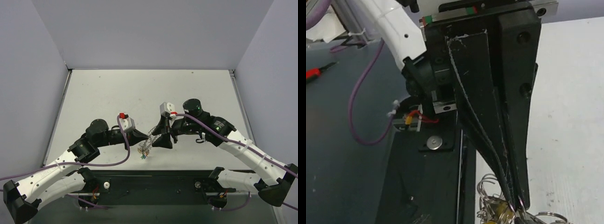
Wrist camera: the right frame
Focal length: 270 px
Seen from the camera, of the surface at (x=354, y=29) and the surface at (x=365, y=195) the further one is the surface at (x=354, y=29).
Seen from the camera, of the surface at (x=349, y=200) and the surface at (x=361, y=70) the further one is the surface at (x=361, y=70).
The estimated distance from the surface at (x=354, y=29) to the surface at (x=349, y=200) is 46.9 cm.
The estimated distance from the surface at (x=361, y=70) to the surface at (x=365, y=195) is 30.7 cm.
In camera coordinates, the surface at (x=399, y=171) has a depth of 47.3 cm.
